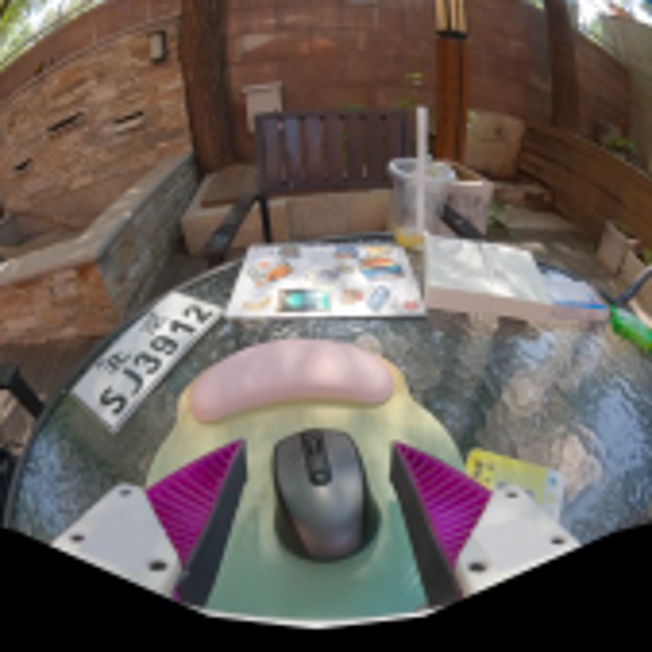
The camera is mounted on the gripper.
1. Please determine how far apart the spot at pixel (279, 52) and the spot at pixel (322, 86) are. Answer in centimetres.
53.1
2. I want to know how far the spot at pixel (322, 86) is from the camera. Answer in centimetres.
249.6
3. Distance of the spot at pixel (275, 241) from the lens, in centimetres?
205.2
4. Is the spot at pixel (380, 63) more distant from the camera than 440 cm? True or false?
False.
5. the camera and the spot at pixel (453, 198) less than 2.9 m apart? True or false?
True.
